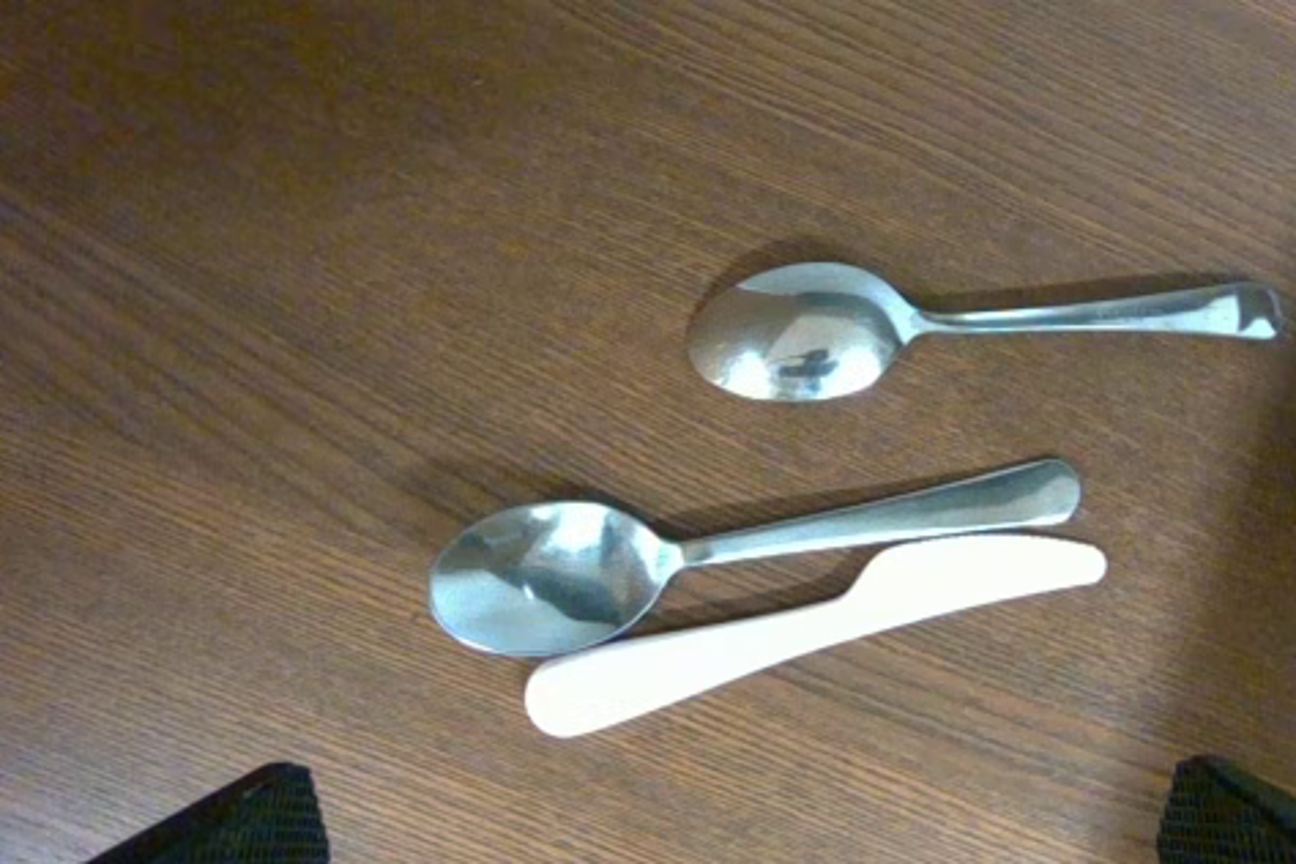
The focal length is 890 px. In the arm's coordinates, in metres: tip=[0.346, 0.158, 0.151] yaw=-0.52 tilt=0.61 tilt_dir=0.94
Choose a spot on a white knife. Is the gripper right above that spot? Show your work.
White knife: pixel (616, 682)
Where the gripper would land: (699, 696)
Gap right in the image ≈ -0.023 m
Gap up in the image ≈ 0.004 m
Image right, in the arm's axes = (cos(yaw), sin(yaw)) = (cos(-0.52), sin(-0.52)) = (0.868, -0.497)
Image up, in the arm's axes = (-sin(yaw), cos(yaw)) = (0.497, 0.868)
Move = gap right × image right + gap up × image up = -0.023 × (0.868, -0.497) + 0.004 × (0.497, 0.868) = (-0.018, 0.015) m
New position = tip + move = (0.346, 0.158) + (-0.018, 0.015) = (0.328, 0.173) m
Length of the move = √((-0.018)² + 0.015²) = 0.023 m
Lined up (within 0.02 m)? 0.023 ≥ 0.02, so no
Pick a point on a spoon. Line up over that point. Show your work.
Spoon: pixel (810, 326)
Where the gripper would land: (699, 696)
Gap right in the image ≈ 0.030 m
Gap up in the image ≈ 0.108 m
Image right, in the arm's axes = (cos(yaw), sin(yaw)) = (cos(-0.52), sin(-0.52)) = (0.868, -0.497)
Image up, in the arm's axes = (-sin(yaw), cos(yaw)) = (0.497, 0.868)
Move = gap right × image right + gap up × image up = 0.030 × (0.868, -0.497) + 0.108 × (0.497, 0.868) = (0.080, 0.079) m
New position = tip + move = (0.346, 0.158) + (0.080, 0.079) = (0.426, 0.237) m
Length of the move = √(0.080² + 0.079²) = 0.112 m
Lined up before the move (within 0.02 m)? 0.112 ≥ 0.02, so no
